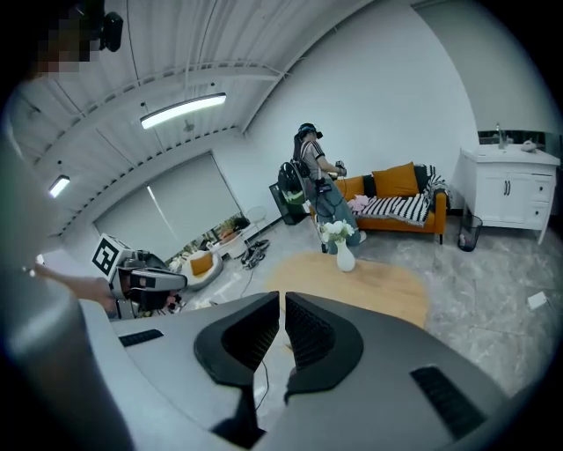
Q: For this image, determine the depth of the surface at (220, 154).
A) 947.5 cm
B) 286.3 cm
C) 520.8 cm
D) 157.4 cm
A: B)
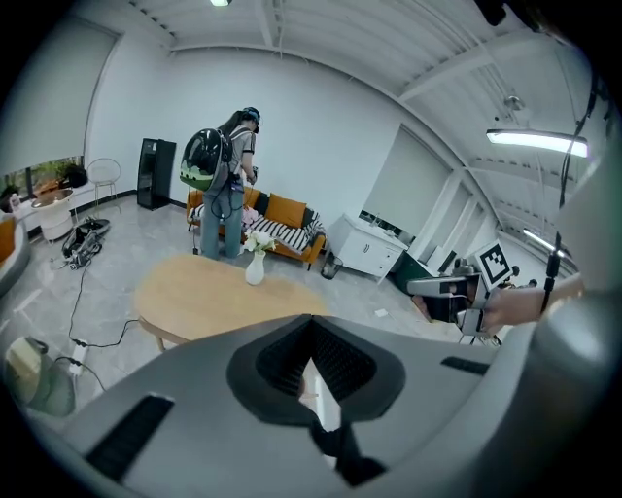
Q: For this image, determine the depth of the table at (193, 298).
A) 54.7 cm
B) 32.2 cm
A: A)
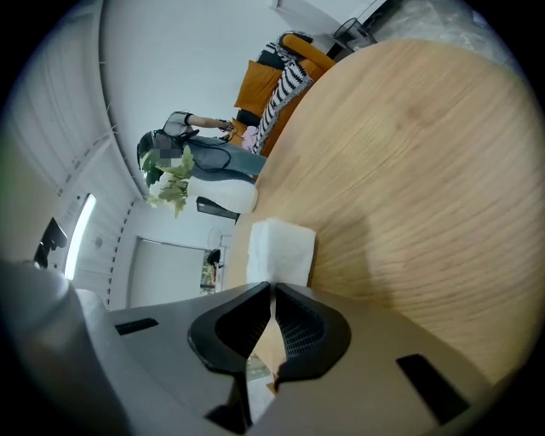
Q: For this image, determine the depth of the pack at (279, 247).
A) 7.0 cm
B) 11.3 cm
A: B)
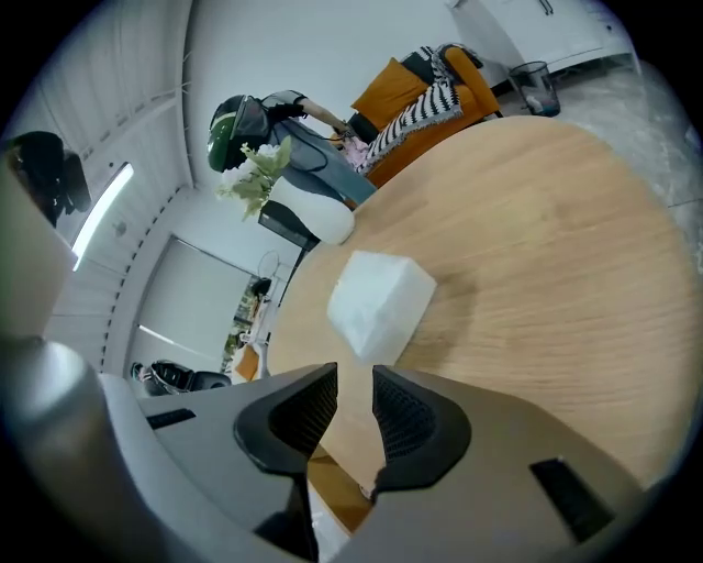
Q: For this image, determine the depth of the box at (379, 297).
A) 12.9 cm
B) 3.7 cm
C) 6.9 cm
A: A)
